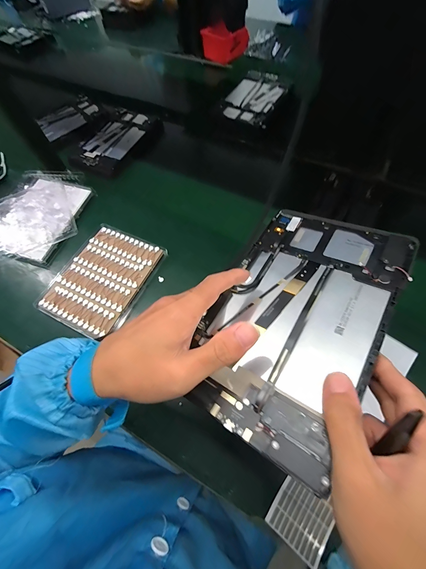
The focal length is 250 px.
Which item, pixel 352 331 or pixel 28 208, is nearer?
pixel 352 331

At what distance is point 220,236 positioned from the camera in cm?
60.7

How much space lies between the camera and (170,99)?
4.666 ft

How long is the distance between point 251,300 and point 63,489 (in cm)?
25.6

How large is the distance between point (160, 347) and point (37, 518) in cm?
17.8

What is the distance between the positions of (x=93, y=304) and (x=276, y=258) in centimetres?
34.5

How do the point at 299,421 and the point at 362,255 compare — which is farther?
the point at 362,255

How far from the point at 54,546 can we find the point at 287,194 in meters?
0.758

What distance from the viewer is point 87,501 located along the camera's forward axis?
250mm

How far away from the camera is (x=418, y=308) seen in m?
0.511

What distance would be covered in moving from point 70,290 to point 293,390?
1.421ft

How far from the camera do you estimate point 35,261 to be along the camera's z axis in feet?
1.676

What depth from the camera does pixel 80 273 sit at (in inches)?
19.23

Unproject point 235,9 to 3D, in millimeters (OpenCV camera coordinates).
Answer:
(83, -1015, 909)

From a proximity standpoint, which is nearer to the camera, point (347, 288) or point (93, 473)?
point (347, 288)

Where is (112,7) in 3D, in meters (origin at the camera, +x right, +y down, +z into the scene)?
(-0.423, -1.166, 1.031)

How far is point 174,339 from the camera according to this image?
0.185 metres

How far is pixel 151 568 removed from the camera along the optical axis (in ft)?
0.764

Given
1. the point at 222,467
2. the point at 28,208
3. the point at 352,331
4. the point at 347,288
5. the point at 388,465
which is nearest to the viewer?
the point at 388,465

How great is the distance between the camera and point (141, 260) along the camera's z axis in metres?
0.495

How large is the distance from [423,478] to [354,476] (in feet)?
0.122

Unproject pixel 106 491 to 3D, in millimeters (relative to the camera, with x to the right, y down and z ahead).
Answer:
(-119, 231, 283)

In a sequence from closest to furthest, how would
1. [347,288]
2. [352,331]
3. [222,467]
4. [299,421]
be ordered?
1. [299,421]
2. [352,331]
3. [347,288]
4. [222,467]
